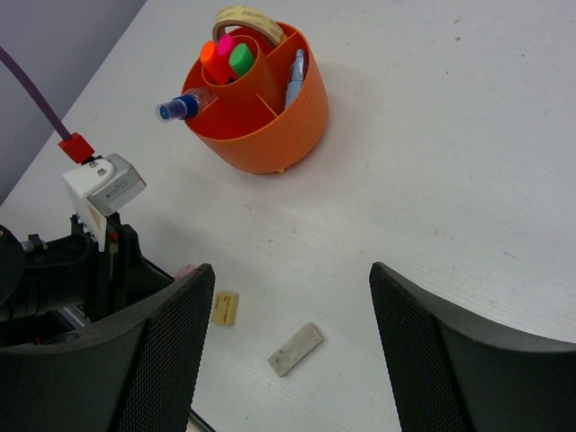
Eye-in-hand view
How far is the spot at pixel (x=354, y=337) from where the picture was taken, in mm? I'd say 325 millimeters.
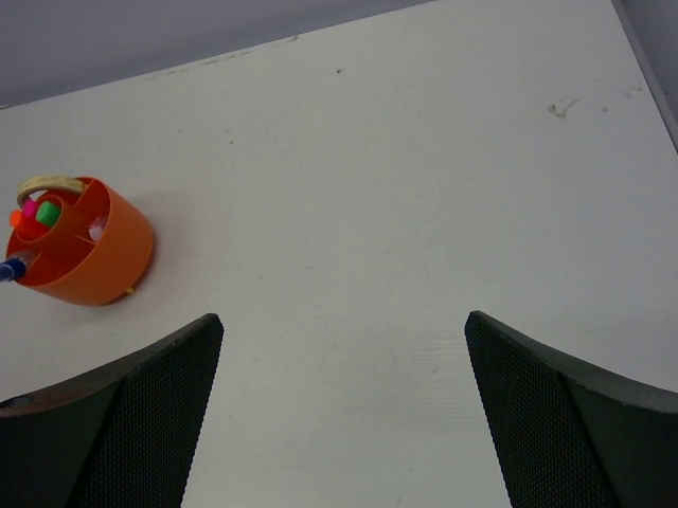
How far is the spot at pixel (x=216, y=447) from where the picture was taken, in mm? I'd say 422 millimeters.
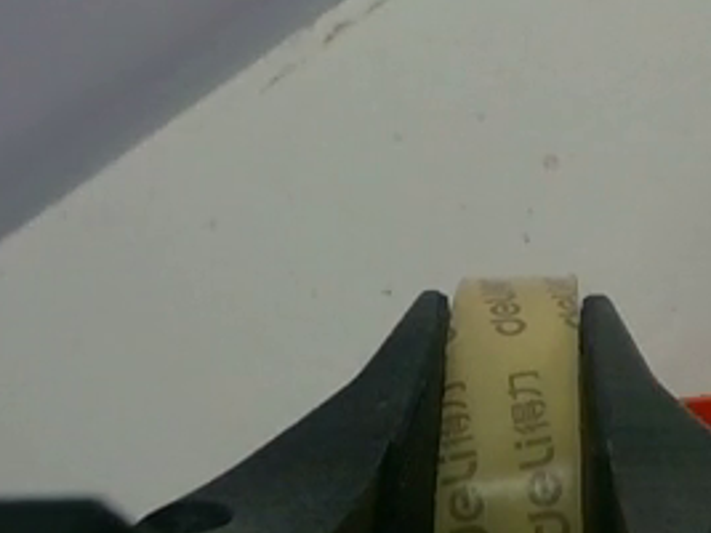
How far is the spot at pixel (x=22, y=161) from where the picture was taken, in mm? I'd say 599 millimeters.
